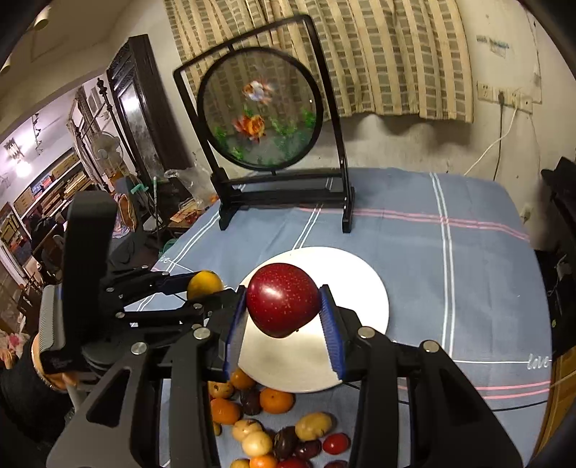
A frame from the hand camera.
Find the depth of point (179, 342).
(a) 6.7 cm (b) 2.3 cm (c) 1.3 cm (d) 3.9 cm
a
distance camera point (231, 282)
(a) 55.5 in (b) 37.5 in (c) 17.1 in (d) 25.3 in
c
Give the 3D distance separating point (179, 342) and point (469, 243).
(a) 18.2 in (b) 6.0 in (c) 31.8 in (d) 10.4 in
a
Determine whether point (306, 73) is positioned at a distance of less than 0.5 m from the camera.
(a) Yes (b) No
a
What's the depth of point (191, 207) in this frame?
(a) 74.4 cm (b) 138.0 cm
b
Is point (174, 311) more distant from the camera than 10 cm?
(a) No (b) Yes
b
